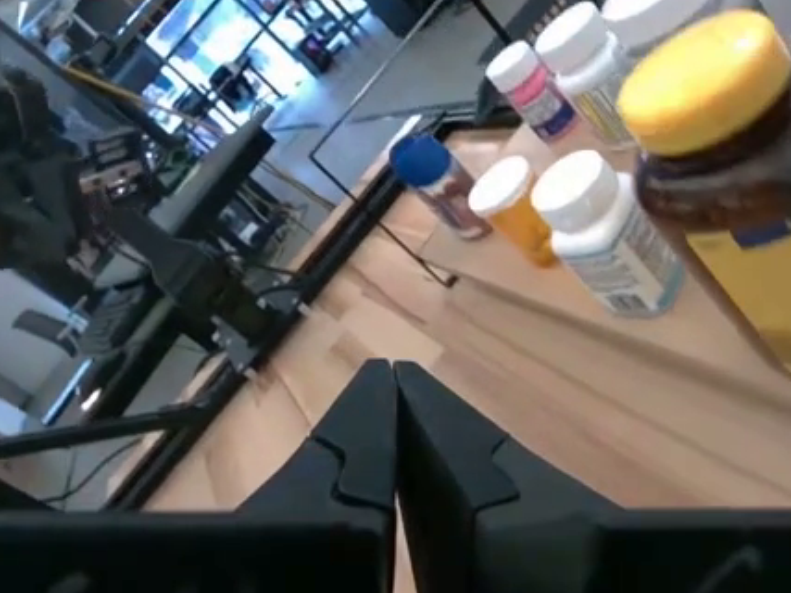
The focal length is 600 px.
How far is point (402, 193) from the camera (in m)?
0.812
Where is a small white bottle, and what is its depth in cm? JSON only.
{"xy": [610, 245], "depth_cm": 28.6}
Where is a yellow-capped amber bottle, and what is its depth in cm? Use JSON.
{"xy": [721, 99], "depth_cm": 17.1}
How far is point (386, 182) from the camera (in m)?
0.838
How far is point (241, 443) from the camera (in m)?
0.681
